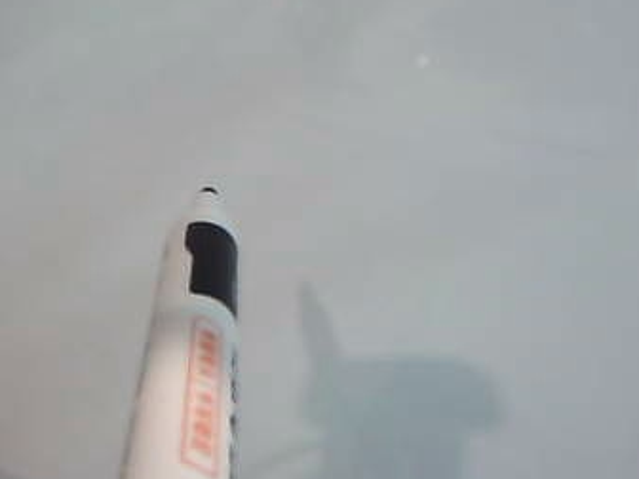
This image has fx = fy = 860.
So how much further back is pixel (x=263, y=166) than pixel (x=234, y=280), then in inches? Just the number. 8.8
Need depth of pixel (x=200, y=314) from the camera. Report lengths in inches. Just the number. 5.2
Check: pixel (x=474, y=35) nearer than 20 in to camera? yes
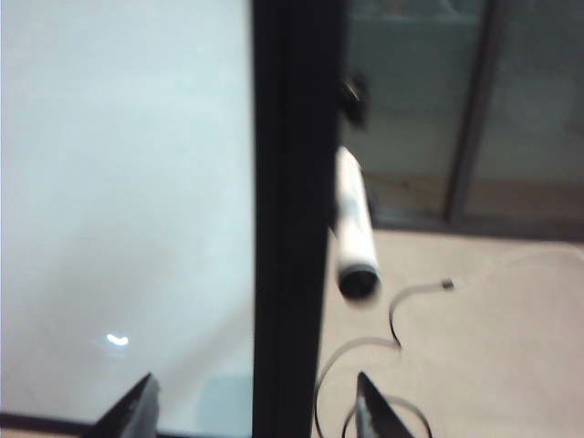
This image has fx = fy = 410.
So how much further back is pixel (x=428, y=300) than pixel (x=153, y=213), then in inches? Just the number. 50.9
Need depth of pixel (x=25, y=378) from the camera. Report lengths in inches. Just the number. 10.4
Check: pixel (x=301, y=351) nearer than 10 in to camera? yes
